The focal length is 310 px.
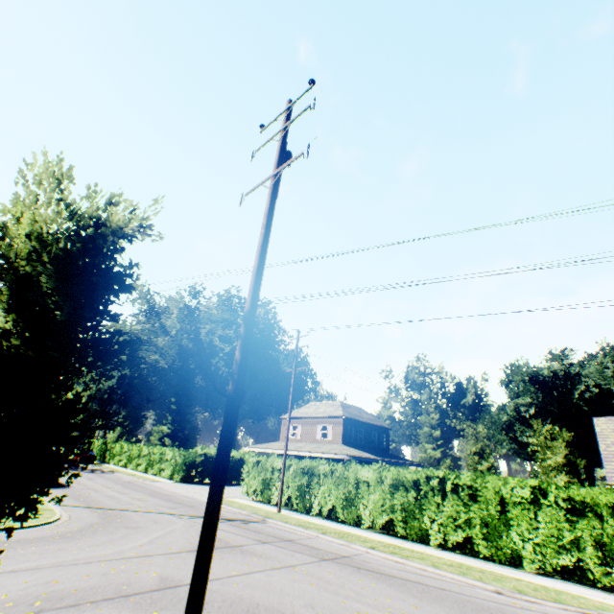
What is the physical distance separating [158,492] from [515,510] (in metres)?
22.4

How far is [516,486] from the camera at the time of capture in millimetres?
12766

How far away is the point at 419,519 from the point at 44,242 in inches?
705

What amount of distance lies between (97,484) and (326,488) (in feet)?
60.6

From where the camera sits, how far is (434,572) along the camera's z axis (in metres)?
10.8

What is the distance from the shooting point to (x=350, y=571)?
10.1 m

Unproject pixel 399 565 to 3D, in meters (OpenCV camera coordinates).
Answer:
(3.39, 9.48, 11.26)

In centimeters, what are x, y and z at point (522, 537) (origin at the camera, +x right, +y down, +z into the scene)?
(938, 1005, 1338)

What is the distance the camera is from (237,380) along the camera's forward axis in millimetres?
5148

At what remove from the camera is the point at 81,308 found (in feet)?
14.8

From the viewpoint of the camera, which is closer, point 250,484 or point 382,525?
point 382,525

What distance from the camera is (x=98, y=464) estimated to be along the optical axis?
40.5 metres

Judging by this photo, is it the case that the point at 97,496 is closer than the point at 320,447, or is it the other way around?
the point at 97,496

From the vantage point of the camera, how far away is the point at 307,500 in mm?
19562

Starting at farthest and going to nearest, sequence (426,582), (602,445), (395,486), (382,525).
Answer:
(602,445)
(382,525)
(395,486)
(426,582)

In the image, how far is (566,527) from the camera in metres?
11.4

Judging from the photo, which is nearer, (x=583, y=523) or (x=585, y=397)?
(x=583, y=523)

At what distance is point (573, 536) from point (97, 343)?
54.1 feet

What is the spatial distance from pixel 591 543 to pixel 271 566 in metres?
12.4

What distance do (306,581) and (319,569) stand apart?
1.39 meters

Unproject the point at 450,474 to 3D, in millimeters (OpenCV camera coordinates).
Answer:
(6814, 7954, 14586)

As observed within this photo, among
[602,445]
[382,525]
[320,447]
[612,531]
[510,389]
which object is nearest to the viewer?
[612,531]

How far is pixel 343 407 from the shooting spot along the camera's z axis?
37844mm
